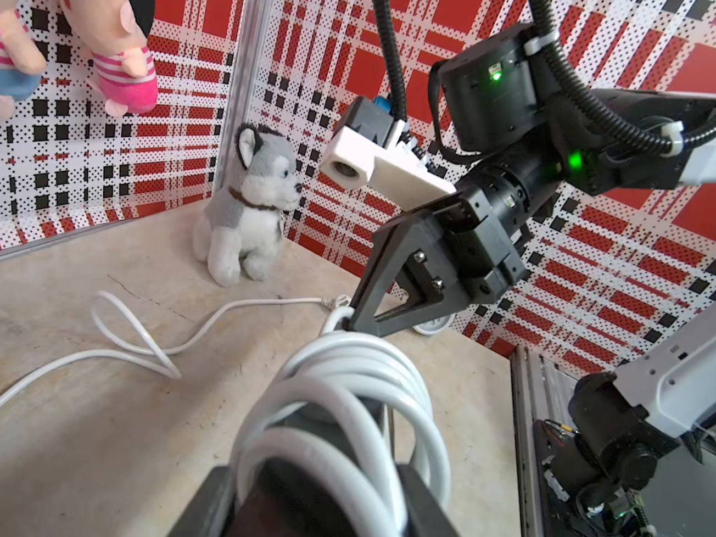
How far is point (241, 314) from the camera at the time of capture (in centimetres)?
54.0

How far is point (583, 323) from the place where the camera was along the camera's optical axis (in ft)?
2.458

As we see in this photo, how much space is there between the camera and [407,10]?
67.3 centimetres

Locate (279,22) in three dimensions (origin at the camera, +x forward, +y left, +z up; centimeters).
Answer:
(74.1, 16.2, 46.4)

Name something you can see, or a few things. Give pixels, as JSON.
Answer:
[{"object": "thick white cord", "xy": [352, 385]}]

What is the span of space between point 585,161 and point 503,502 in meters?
0.375

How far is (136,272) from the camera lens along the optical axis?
0.521 meters

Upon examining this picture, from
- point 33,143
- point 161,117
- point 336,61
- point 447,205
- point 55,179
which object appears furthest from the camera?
point 336,61

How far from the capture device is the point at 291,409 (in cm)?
9.6

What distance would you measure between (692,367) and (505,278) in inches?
11.45

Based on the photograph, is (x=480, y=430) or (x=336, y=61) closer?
(x=480, y=430)

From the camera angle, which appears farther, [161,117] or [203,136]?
[203,136]

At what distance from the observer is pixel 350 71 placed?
731mm

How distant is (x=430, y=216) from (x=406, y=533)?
0.632ft

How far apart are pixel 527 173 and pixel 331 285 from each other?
1.556 feet

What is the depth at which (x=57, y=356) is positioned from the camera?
0.362 m

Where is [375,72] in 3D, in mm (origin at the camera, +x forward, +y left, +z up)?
(719, -27, 348)

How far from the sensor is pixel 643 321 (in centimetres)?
71.8
